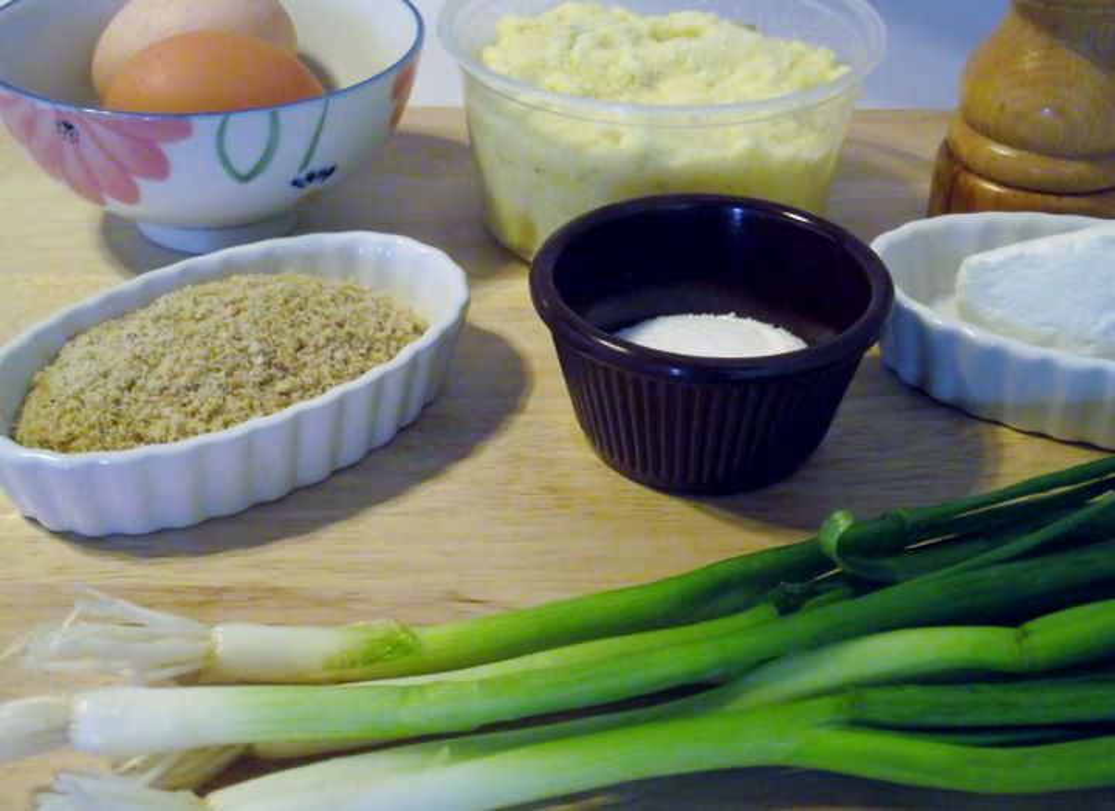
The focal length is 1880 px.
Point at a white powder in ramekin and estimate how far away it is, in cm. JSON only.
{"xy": [713, 336], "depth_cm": 45.9}
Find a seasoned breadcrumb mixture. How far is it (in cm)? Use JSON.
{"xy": [211, 359], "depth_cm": 44.9}
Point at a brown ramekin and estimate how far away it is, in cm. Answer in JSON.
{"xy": [708, 276], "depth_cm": 48.6}
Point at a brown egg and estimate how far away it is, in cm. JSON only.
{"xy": [209, 76], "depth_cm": 50.1}
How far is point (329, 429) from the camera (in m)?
0.445
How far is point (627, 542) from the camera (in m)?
0.438
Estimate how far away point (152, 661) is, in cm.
38.2
